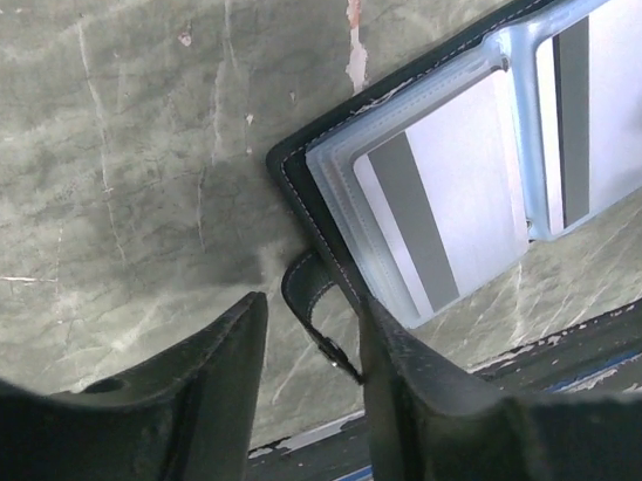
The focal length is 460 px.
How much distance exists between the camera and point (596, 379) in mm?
319

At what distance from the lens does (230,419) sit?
0.099 m

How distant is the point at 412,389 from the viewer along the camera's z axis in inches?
2.86

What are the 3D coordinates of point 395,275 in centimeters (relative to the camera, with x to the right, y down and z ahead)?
(2.8, 1.3, 17.0)

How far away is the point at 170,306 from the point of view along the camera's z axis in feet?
0.499

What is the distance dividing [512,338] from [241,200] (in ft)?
0.604

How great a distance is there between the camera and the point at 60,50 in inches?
4.00

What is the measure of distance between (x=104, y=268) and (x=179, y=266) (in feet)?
0.070

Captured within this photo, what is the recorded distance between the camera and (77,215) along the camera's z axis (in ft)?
0.405

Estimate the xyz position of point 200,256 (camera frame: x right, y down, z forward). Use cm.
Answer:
(-3.8, 0.5, 14.5)

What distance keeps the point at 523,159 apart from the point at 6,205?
0.516ft

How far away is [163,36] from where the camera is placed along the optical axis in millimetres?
107

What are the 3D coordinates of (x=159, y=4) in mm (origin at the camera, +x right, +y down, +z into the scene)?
(-36, -53, 103)

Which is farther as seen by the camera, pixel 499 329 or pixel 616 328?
pixel 616 328

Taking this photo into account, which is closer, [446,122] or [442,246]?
[446,122]

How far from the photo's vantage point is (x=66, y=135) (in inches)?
4.39

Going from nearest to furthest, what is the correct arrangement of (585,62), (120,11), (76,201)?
(120,11)
(76,201)
(585,62)

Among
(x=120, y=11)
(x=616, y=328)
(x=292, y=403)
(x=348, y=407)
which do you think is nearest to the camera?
(x=120, y=11)

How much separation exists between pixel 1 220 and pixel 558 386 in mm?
326

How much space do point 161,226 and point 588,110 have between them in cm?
14.7

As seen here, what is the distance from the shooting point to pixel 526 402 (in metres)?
0.033

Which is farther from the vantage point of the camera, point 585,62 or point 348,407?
point 348,407

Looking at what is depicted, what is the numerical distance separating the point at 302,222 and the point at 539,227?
0.103 meters
